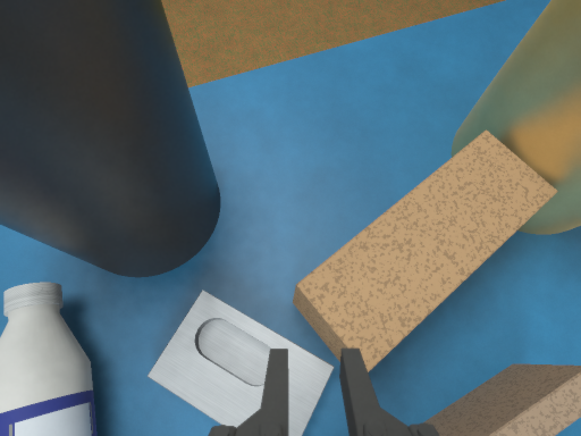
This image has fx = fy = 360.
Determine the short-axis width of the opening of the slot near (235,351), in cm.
3 cm
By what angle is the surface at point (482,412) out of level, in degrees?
90°
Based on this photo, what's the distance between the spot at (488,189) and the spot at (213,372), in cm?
20 cm
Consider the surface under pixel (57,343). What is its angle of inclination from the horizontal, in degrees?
61°
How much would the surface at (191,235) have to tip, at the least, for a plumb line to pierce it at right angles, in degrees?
89°
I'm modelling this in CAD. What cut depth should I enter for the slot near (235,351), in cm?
1 cm
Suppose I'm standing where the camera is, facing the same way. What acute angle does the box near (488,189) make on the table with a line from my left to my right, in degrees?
39°
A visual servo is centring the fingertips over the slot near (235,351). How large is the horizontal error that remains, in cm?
4 cm
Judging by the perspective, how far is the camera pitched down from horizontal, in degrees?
69°
